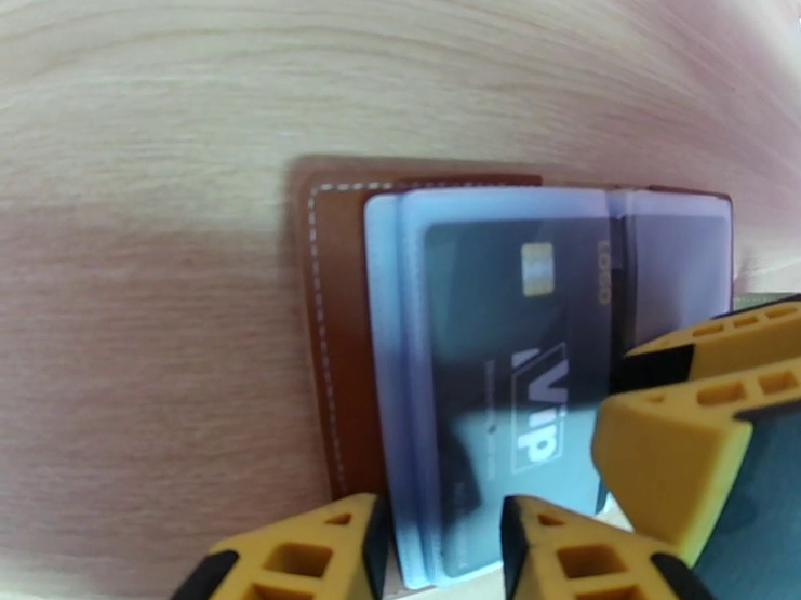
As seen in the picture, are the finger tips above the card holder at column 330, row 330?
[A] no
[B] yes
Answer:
A
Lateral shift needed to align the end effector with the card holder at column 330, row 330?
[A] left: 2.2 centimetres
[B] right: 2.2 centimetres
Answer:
A
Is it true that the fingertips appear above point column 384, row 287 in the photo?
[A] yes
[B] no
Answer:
B
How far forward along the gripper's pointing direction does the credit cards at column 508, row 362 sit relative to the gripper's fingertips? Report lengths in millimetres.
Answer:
20 millimetres.
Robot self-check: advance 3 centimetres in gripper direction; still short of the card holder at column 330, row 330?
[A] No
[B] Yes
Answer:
A
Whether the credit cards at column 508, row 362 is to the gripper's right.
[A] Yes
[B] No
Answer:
A
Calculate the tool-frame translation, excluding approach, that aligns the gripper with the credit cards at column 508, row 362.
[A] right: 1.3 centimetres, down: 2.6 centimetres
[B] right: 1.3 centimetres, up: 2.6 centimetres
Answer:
B
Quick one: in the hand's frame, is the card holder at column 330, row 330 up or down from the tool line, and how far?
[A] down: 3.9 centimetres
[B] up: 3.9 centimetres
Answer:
B
